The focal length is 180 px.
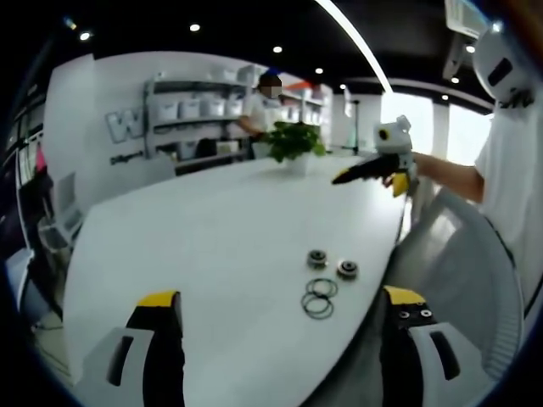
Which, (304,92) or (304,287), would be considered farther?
(304,92)

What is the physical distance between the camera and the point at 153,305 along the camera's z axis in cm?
7.3

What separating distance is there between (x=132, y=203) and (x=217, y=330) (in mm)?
768

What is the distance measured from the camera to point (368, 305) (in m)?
0.230

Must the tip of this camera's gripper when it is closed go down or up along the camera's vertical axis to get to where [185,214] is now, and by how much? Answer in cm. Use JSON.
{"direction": "up", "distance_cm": 3.6}

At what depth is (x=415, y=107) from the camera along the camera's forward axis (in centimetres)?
316.2

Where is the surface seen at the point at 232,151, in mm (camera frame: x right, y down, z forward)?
(-699, -881, 2661)

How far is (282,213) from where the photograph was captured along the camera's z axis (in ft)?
1.793

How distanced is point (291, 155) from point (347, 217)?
535mm

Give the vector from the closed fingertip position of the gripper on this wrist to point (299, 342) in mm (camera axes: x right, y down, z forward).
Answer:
(26, 116, 71)

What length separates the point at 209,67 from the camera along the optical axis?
6.875 feet

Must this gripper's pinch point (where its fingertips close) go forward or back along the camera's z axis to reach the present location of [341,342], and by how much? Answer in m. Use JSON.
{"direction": "forward", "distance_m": 0.062}

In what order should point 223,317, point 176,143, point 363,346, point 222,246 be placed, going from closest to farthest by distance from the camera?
point 363,346
point 223,317
point 222,246
point 176,143

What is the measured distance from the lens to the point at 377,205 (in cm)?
59.2

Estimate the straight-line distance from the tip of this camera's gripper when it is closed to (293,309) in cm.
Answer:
15.6

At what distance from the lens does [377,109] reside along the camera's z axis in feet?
12.925

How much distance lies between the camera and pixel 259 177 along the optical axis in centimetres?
93.7

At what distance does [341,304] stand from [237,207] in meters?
0.443

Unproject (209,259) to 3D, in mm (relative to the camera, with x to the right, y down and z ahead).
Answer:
(-139, 106, 346)

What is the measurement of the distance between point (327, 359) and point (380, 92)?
223.67 inches

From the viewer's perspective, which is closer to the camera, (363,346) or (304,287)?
(363,346)

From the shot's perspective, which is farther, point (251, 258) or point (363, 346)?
point (251, 258)

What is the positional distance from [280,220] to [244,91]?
284.8 centimetres

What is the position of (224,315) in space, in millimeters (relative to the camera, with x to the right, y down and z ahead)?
(-77, 159, 224)

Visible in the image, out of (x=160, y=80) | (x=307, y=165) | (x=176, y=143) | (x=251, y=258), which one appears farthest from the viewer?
(x=176, y=143)

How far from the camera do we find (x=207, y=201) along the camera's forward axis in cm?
63.8

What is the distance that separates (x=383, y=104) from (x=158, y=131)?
206.92 inches
